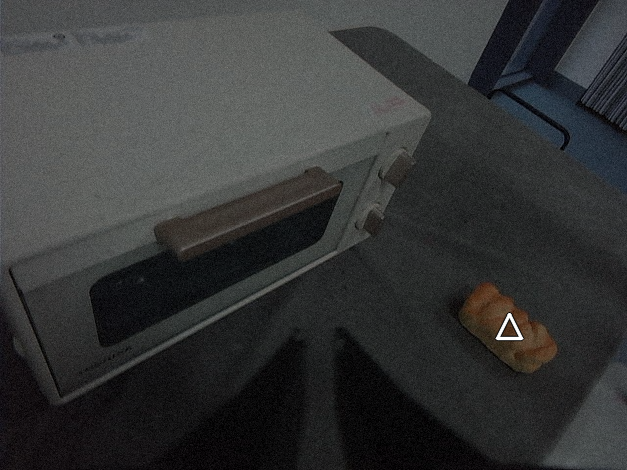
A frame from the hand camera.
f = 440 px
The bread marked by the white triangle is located 42 centimeters from the end effector's fingertips.
